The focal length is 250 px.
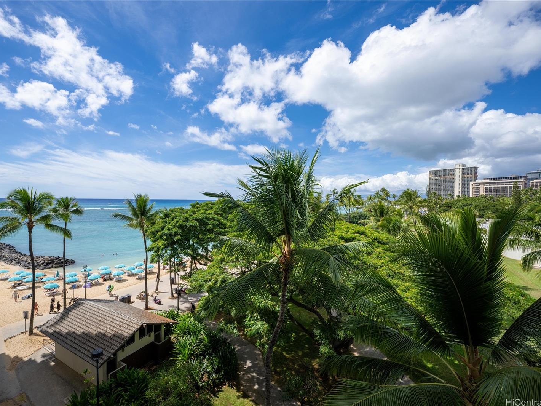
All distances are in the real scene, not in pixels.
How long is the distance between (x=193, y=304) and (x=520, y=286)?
74.2 feet

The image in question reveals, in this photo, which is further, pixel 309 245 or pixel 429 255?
pixel 309 245

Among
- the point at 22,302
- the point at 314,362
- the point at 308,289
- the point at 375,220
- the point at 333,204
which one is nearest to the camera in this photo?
the point at 333,204

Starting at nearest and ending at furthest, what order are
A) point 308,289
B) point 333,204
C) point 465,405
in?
1. point 465,405
2. point 333,204
3. point 308,289

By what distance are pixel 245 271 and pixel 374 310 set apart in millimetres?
8205

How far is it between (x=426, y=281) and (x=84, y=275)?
2844cm

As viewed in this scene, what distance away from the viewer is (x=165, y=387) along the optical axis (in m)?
7.62

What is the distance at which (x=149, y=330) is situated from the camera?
1193 centimetres

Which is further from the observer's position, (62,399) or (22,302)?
(22,302)

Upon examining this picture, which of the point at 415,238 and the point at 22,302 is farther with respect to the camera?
the point at 22,302

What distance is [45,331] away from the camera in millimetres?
11215

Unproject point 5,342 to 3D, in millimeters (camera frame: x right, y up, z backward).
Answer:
(-15127, -7986, -13232)

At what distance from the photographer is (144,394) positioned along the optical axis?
795 cm

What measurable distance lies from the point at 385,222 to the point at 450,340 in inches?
737

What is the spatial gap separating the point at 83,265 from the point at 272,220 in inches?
1515

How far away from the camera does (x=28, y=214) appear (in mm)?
12890

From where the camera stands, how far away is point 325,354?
853 centimetres

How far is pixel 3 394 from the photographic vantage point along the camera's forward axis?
9.28m

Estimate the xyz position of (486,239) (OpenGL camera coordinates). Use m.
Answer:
(4.08, -0.71, -4.92)

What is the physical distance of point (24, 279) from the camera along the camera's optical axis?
25.2 m

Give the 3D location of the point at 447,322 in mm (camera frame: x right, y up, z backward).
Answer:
(3300, -2252, -4808)

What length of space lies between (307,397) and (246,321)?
3302 millimetres

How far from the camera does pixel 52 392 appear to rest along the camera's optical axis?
31.2 ft
